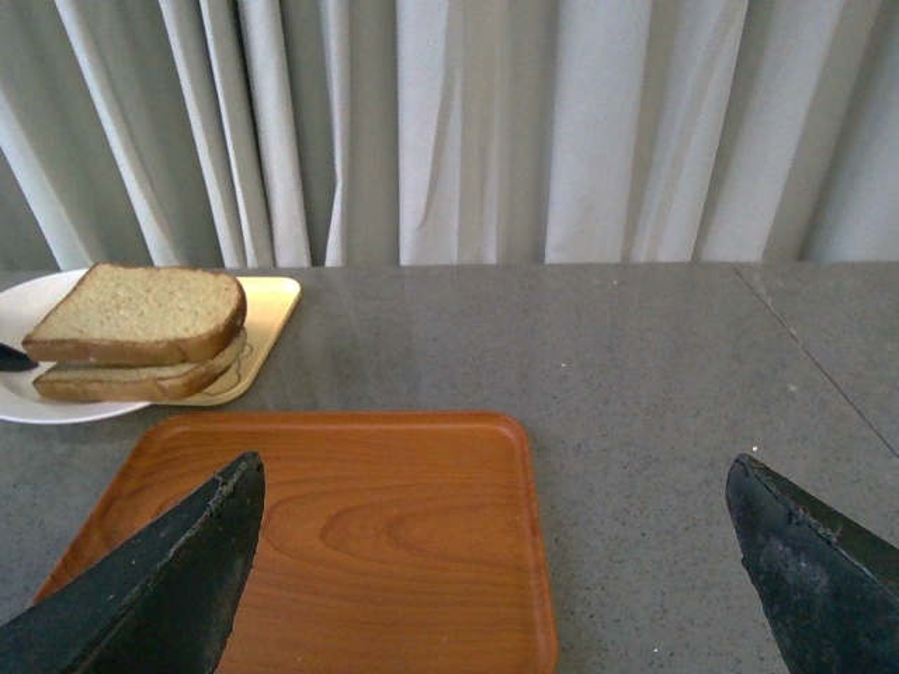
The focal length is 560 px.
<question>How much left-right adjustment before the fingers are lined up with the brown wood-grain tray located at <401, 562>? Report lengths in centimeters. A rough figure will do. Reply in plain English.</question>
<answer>The side offset from the fingertips to the brown wood-grain tray located at <401, 562> works out to 4 cm to the left.</answer>
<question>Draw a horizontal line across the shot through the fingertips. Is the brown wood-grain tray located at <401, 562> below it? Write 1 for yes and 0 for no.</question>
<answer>1.</answer>
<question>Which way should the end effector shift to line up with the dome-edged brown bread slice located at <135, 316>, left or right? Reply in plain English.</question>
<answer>To center on the dome-edged brown bread slice located at <135, 316>, the arm must translate left.</answer>
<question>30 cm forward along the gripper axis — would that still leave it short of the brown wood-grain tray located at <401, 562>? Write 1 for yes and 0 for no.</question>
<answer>0</answer>
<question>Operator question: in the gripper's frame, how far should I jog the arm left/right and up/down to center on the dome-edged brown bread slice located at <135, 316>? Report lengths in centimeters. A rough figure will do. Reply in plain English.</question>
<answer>The in-plane displacement from the gripper axis to the dome-edged brown bread slice located at <135, 316> amounts to 26 cm to the left and 13 cm down.</answer>
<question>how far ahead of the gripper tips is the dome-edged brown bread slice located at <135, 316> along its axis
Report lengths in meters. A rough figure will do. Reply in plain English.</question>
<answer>Moving straight along its axis, the tool tip reaches the level of the dome-edged brown bread slice located at <135, 316> after 0.32 m.</answer>
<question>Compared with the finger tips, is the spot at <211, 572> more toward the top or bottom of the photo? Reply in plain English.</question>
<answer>The spot at <211, 572> is closer to the bottom edge than the finger tips.</answer>
